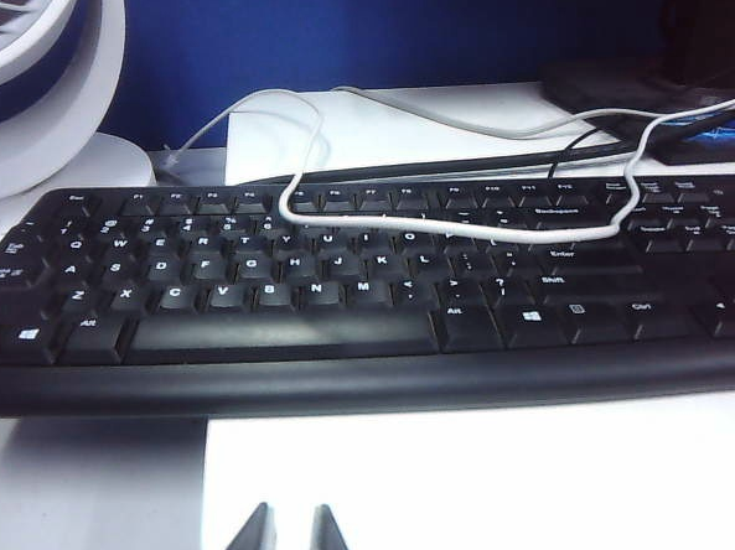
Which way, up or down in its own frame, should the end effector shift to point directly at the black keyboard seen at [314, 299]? down
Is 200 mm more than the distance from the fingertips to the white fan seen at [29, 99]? No.
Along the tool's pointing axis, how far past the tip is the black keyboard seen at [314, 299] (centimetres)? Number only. 13.0
